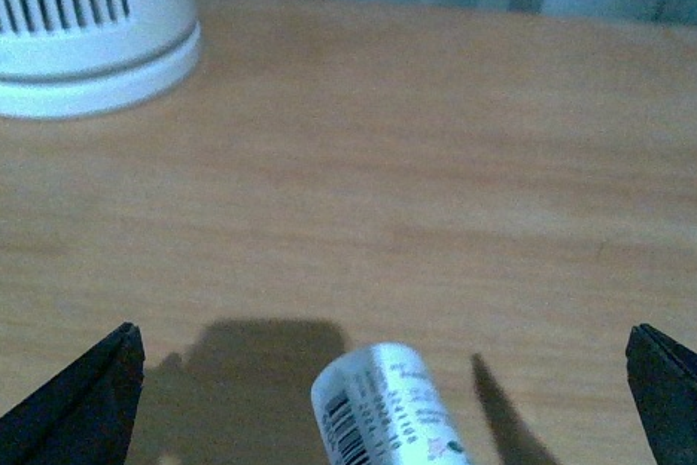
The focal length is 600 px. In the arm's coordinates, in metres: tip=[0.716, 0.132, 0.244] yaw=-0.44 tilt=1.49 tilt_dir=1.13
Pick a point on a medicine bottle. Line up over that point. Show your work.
Medicine bottle: at (393, 456)
Going straight down, the gripper lands at: (371, 454)
Offset right in the image ≈ 0.004 m
Offset up in the image ≈ -0.001 m
Image right, in the arm's axes = (cos(yaw), sin(yaw)) = (cos(-0.44), sin(-0.44)) = (0.905, -0.426)
Image up, in the arm's axes = (-sin(yaw), cos(yaw)) = (0.426, 0.905)
Move = offset right × image right + offset up × image up = 0.004 × (0.905, -0.426) + (-0.001) × (0.426, 0.905) = (0.003, -0.003) m
Goal = tip + move = (0.716, 0.132) + (0.003, -0.003) = (0.719, 0.129) m
Distance to move = √(0.003² + (-0.003)²) = 0.004 m
Lined up before the move (within 0.02 m)? 0.004 < 0.02, so yes
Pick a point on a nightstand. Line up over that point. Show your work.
Nightstand: at (481, 148)
Going straight down, the gripper lands at: (371, 454)
Offset right in the image ≈ 0.055 m
Offset up in the image ≈ 0.153 m
Image right, in the arm's axes = (cos(yaw), sin(yaw)) = (cos(-0.44), sin(-0.44)) = (0.905, -0.426)
Image up, in the arm's axes = (-sin(yaw), cos(yaw)) = (0.426, 0.905)
Move = offset right × image right + offset up × image up = 0.055 × (0.905, -0.426) + 0.153 × (0.426, 0.905) = (0.115, 0.115) m
Goal = tip + move = (0.716, 0.132) + (0.115, 0.115) = (0.831, 0.247) m
Distance to move = √(0.115² + 0.115²) = 0.163 m
Lined up before the move (within 0.02 m)? 0.163 ≥ 0.02, so no
